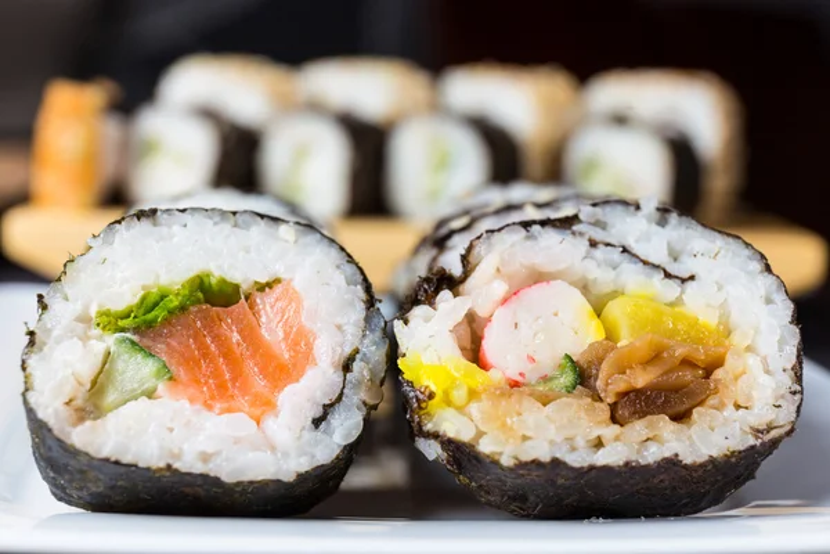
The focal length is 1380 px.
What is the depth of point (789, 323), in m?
0.191
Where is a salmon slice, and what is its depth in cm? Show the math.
Pixel: (234, 352)
Edges: (166, 363), (313, 338)
Apparent size = √((313 - 166)² + (363 - 338)²) = 149 px
True size ≈ 2.0 cm
Depth = focal length × true size / apparent size = 1380 × 2.0 / 149 = 18.5 cm
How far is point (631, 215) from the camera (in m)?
0.203
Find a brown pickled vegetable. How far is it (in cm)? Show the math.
Pixel: (650, 376)
Edges: (581, 377), (722, 364)
Apparent size = √((722 - 581)² + (377 - 364)²) = 142 px
True size ≈ 1.9 cm
Depth = focal length × true size / apparent size = 1380 × 1.9 / 142 = 18.5 cm
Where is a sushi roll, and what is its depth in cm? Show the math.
Pixel: (602, 363)
Edges: (403, 371), (798, 358)
Apparent size = √((798 - 403)² + (371 - 358)²) = 395 px
True size ≈ 5.4 cm
Depth = focal length × true size / apparent size = 1380 × 5.4 / 395 = 18.9 cm
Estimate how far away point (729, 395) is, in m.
0.187
